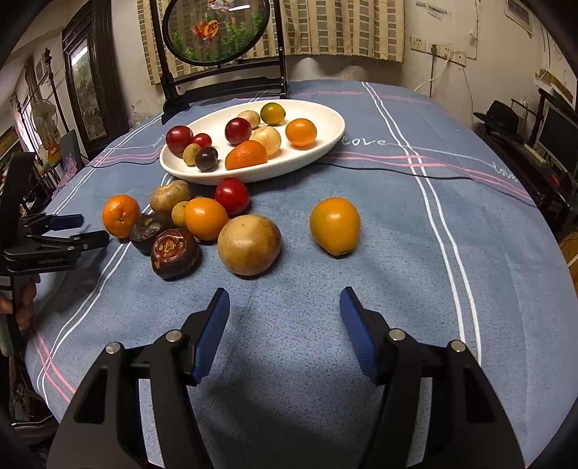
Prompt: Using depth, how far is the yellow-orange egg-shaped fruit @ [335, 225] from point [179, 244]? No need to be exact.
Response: 0.11 m

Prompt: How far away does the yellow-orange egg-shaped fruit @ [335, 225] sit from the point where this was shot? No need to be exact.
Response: 0.15 m

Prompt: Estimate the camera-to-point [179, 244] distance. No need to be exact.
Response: 0.16 m

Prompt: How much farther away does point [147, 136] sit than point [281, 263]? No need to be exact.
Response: 0.27 m

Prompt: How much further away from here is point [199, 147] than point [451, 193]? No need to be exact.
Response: 0.07 m

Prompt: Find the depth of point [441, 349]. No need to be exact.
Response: 0.07 m

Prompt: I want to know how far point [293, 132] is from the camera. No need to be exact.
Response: 0.25 m

